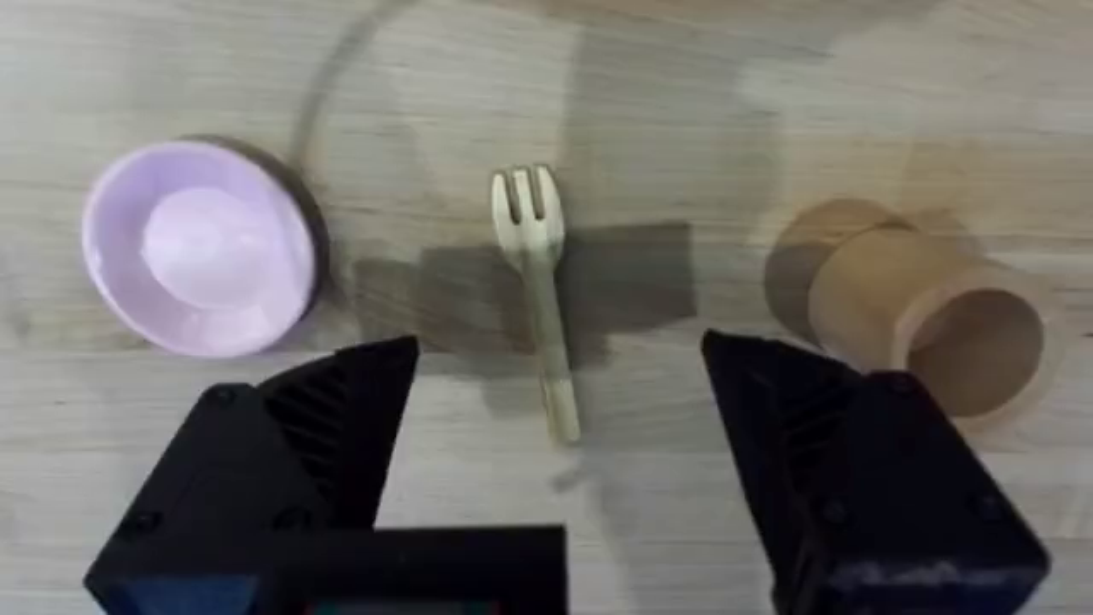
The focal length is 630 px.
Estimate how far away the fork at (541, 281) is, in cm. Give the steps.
Physical size: about 11.4 cm
Edge pixels: (518, 165), (573, 443)
Size in the image = sqrt((573 - 518)^2 + (443 - 165)^2) = 283 px
Distance = focal length * physical size / size in the image = 630 * 11.4 / 283 = 25.4 cm
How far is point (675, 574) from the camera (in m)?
0.29
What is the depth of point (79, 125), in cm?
21.6
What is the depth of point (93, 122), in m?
0.22
